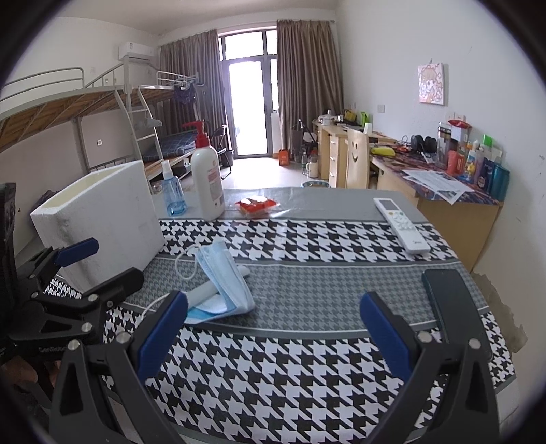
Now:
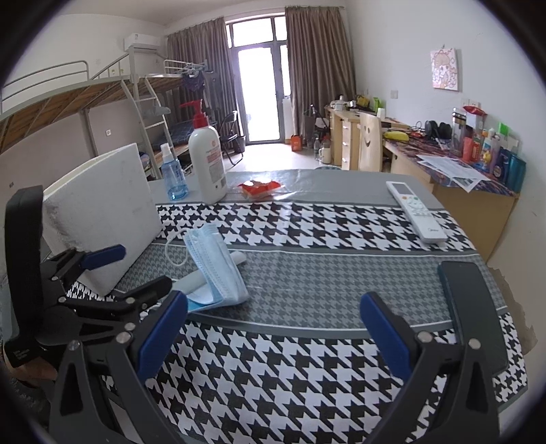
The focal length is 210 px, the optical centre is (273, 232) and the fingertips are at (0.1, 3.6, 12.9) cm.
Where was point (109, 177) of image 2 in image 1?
[117, 193]
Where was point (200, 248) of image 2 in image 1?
[212, 263]
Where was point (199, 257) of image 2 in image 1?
[211, 271]
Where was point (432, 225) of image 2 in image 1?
[416, 238]
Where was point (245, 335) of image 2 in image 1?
[254, 340]
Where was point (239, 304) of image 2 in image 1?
[246, 313]
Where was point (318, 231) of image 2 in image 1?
[312, 246]
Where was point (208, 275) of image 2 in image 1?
[221, 288]
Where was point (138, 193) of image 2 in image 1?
[143, 210]
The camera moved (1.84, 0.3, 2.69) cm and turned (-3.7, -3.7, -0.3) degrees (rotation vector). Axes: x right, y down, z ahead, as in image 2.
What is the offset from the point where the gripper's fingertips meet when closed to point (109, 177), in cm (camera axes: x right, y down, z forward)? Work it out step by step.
Match in image 1: (117, 193)
Lens distortion: too large to triangulate
Estimated depth ≈ 20.1 cm
Right of the camera ≈ -21.0 cm
Down from the camera ≈ -7.1 cm
Offset = (right, down, depth) − fingertips = (-21.0, -7.1, 20.1) − (0.1, 3.6, 12.9) = (-21.1, -10.7, 7.2) cm
Is that point where the fingertips would close? no
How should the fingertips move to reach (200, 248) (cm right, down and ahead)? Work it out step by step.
Match in image 1: (212, 263)
Lens distortion: small
Corrected for the turn = (212, 263) rotated by (3.7, 3.7, 0.3) degrees = (227, 249)
Shift in x = 227 − 200 = 27 px
Pixels from centre = 227 − 273 = -46 px
Depth = (focal length × move right − pixels from centre × move ahead) / shift = (210 × 1.84 − (-46) × 2.69) / 27 = (386.4 − (-123.74)) / 27 = 510.14 / 27 = 18.9 cm
Right of the camera ≈ -6.9 cm
Down from the camera ≈ 1.5 cm
Offset = (right, down, depth) − fingertips = (-6.9, 1.5, 18.9) − (0.1, 3.6, 12.9) = (-7.0, -2.1, 6.0) cm
Is that point where the fingertips would close? no
